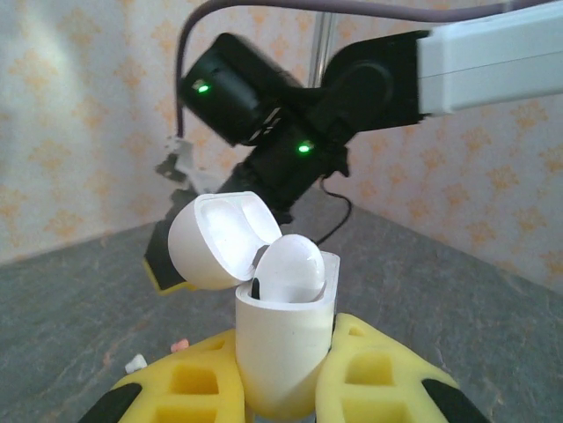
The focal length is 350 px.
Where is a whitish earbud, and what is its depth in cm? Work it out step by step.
Location: (290, 269)
Opposite edges: (256, 266), (324, 270)
Size in pixels = sqrt((324 - 256)^2 + (270 - 266)^2) = 68 px
Physical size: about 1.4 cm
Depth = focal length * physical size / size in pixels = 350 * 1.4 / 68 = 7.2 cm
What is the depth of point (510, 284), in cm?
63.1
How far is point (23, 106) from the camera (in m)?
0.500
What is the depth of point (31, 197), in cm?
54.8
